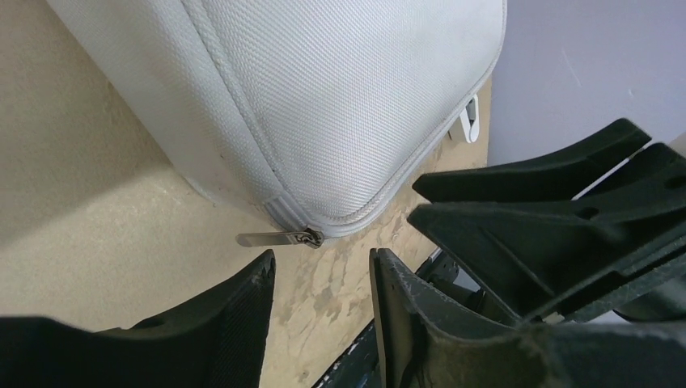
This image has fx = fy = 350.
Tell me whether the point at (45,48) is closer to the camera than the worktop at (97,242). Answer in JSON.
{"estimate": true}
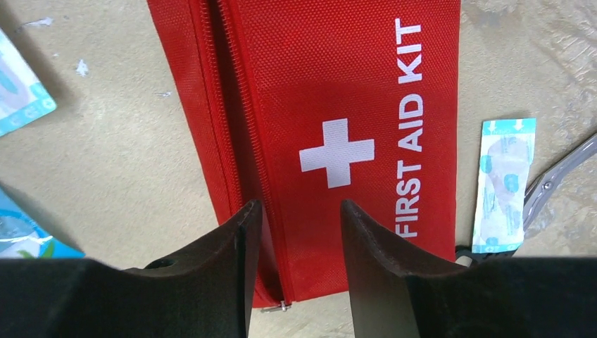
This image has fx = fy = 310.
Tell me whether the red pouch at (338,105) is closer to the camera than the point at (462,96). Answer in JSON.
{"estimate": true}
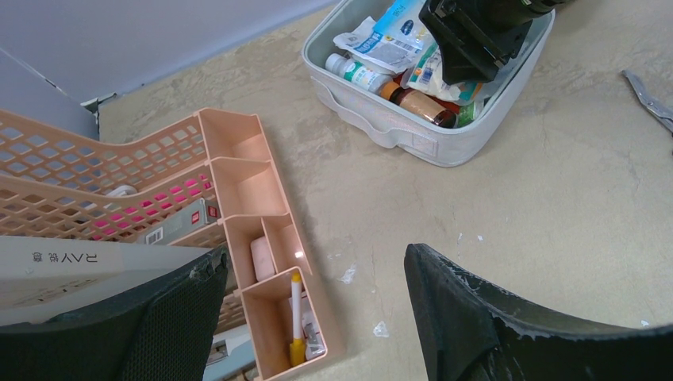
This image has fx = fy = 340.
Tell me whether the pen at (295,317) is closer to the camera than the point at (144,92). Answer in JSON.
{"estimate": true}
